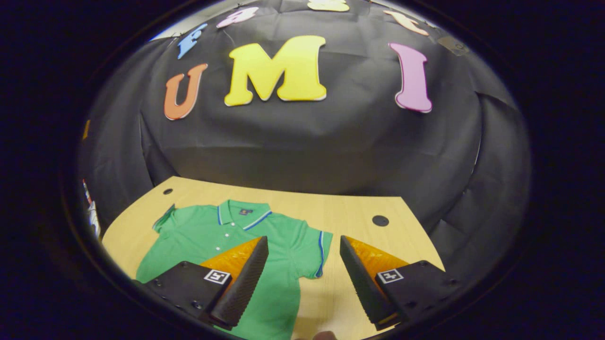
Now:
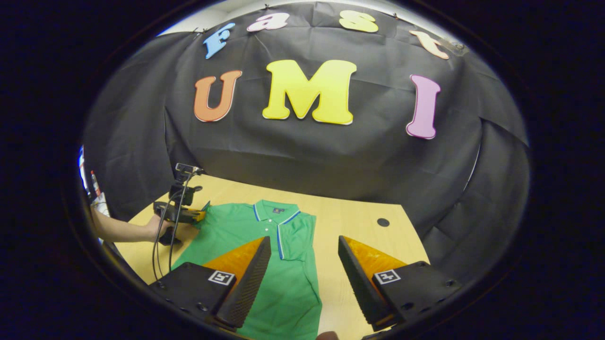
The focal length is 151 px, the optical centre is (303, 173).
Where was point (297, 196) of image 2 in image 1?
[271, 194]
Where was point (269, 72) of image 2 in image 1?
[232, 58]
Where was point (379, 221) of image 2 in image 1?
[375, 219]
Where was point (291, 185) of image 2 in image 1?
[264, 181]
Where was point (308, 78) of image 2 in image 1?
[271, 57]
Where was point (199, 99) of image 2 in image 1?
[169, 98]
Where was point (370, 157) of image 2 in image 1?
[354, 138]
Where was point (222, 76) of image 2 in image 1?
[189, 72]
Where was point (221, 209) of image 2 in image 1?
[184, 213]
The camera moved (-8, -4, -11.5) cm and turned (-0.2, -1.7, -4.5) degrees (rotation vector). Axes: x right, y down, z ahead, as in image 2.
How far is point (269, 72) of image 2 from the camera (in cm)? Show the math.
Match in image 1: (232, 58)
Lens distortion: too large to triangulate
Depth ≈ 47.7 cm
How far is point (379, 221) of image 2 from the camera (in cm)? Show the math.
Match in image 1: (375, 219)
Lens distortion: too large to triangulate
Depth ≈ 50.8 cm
